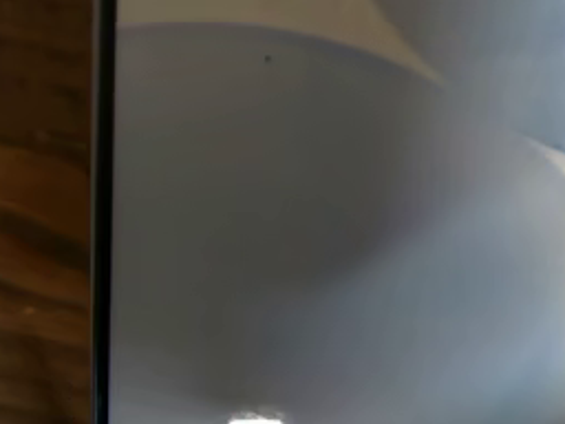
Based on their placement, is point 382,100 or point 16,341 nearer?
point 382,100

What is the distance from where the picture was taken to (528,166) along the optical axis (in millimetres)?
66

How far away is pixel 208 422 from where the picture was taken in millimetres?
81

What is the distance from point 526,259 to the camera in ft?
0.23

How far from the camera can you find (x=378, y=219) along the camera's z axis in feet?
0.23

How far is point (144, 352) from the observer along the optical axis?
80mm

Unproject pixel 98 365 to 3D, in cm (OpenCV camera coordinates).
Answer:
(-2.0, 1.7, 8.2)

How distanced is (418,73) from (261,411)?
0.04m

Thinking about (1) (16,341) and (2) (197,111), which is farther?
(1) (16,341)

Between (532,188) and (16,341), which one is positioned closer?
(532,188)

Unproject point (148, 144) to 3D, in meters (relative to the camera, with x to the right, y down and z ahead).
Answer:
(-0.012, -0.006, 0.073)

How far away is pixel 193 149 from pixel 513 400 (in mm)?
42

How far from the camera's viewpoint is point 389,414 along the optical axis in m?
0.08

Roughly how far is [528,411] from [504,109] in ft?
0.11

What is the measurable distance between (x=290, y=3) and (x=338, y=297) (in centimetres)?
2.9

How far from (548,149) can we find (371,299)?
0.02 meters

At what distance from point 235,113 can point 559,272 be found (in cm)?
3.5

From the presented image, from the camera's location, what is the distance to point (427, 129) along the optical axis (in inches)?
2.65

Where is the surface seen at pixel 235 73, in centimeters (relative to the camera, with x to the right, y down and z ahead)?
(-0.4, -1.3, 6.9)

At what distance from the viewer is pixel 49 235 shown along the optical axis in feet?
0.28

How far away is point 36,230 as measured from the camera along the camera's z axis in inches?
3.40
